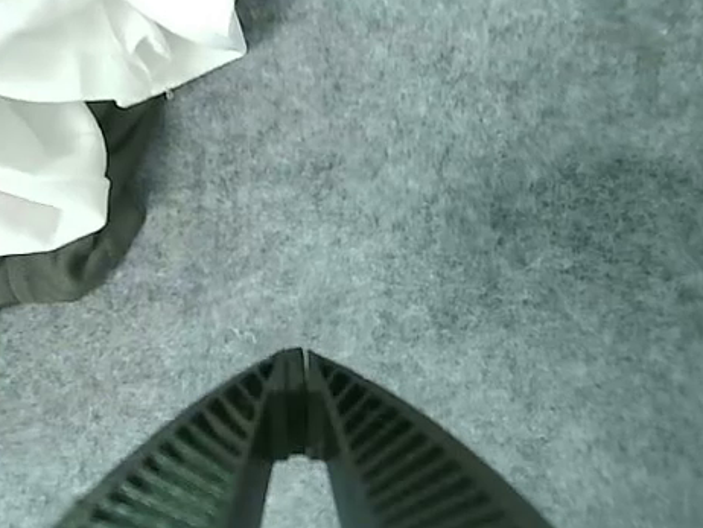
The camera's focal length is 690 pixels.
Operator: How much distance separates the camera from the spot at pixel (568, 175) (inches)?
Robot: About 8.6 inches.
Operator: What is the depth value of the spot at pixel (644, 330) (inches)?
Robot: About 8.4 inches.
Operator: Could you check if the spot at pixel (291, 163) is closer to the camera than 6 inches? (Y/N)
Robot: N.
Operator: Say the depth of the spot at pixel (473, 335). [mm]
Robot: About 221 millimetres.
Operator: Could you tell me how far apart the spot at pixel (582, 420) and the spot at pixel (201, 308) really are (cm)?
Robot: About 12.8 centimetres.
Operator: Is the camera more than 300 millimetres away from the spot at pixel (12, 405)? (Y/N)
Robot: N.
